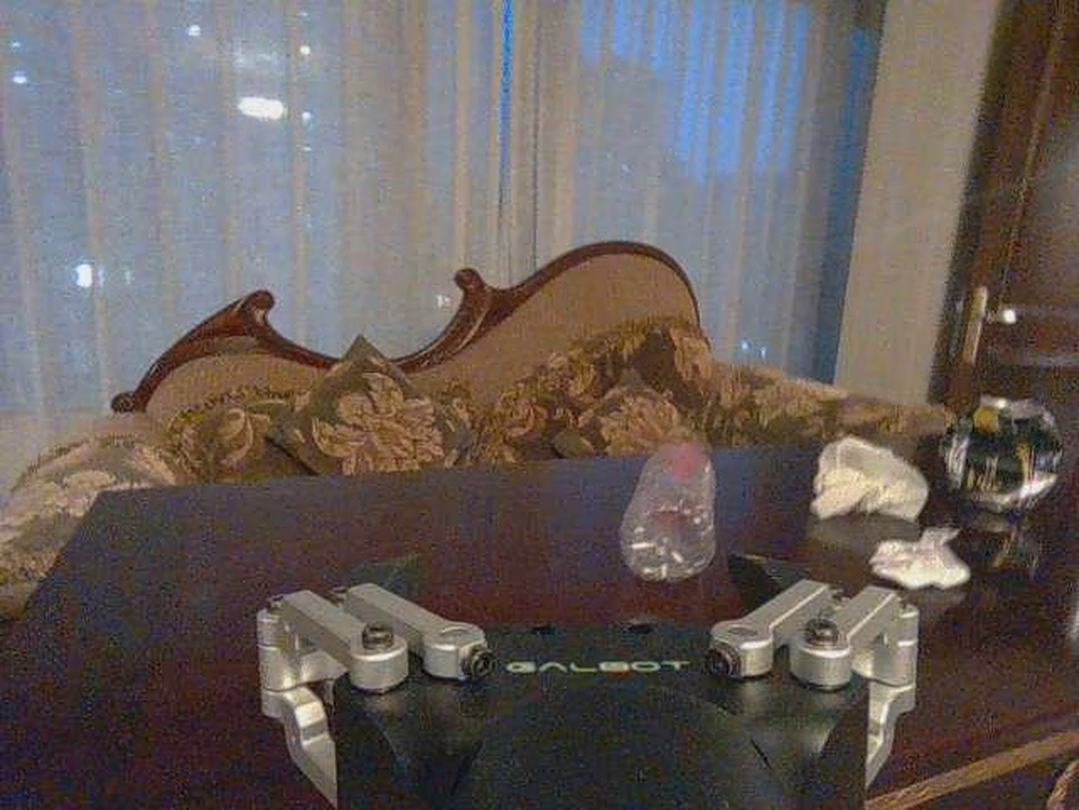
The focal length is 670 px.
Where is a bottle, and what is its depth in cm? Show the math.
Location: (668, 523)
Opposite edges: (626, 513), (713, 513)
Apparent size = 713 - 626 = 87 px
True size: about 5.9 cm
Distance = focal length * true size / apparent size = 670 * 5.9 / 87 = 45.4 cm
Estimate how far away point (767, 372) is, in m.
1.979
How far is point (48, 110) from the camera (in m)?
1.966
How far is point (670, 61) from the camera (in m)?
2.729
